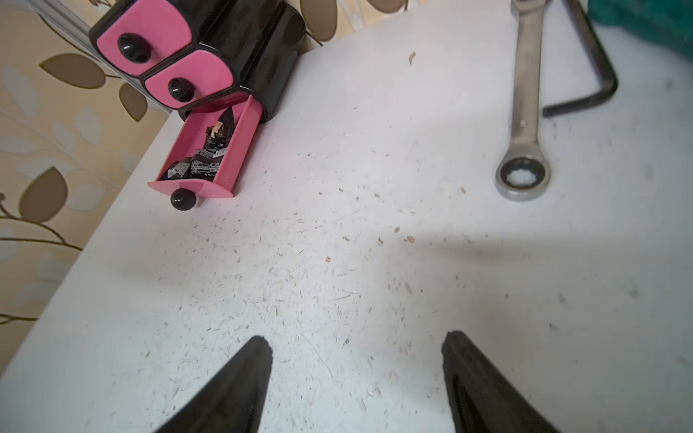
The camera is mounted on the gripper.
**Robot, how far are your fingertips from the wrench?**
17 cm.

**Robot, how far are your fingertips from the round black knob at (135, 48)?**
41 cm.

